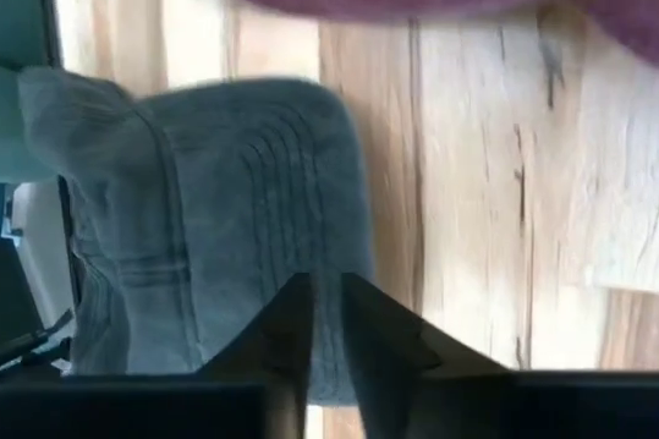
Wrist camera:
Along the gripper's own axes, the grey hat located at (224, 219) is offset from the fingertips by 3.5 cm to the left, 0.7 cm up and 3.5 cm forward.
